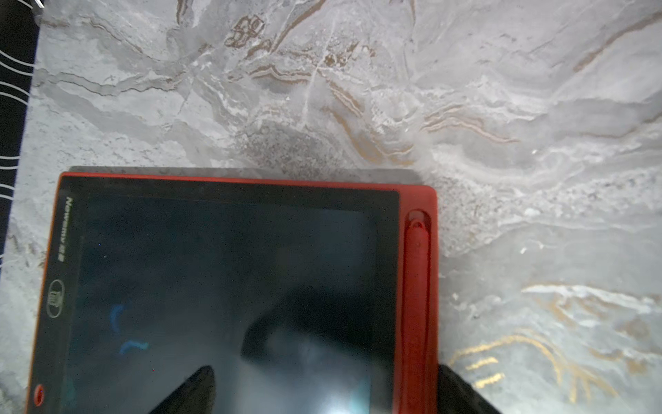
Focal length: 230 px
**How far into the scene is the separate red tablet at column 228, row 286, counting from the camera? (in mm) A rough figure will do. Tell me briefly.**
114 mm from the camera.

**Please compute the straight-line distance between the point at column 496, row 348 and the separate red tablet at column 228, row 286. (in mm) A rough figure will do. Tell me briefly.**
Around 123 mm, point to point.

**Any idea how far the point at column 503, row 60 is from the point at column 142, row 249? (in mm) A rough figure will do. Tell me briefly.**
The distance is about 196 mm.

**please estimate depth for the point at column 209, row 63
(in mm) A rough figure will do. Tell me briefly.**
125 mm.

**How far does the point at column 287, row 285 lie from the point of view of this shot? (in mm) A rough figure will do. Tell me briefly.**
That's 107 mm.

**Between the point at column 503, row 60 and the point at column 110, row 87, which is nearer the lens? Tell me briefly.**
the point at column 503, row 60

**Kindly provide the distance between the point at column 110, row 87 and the point at column 377, row 338. (in mm) A rough figure will do. Tell me briefly.**
About 198 mm, straight-line.

**I want to know how far the point at column 377, row 338 is from the camera. (in mm) A rough figure will do. Tell me briefly.**
Roughly 98 mm from the viewpoint.

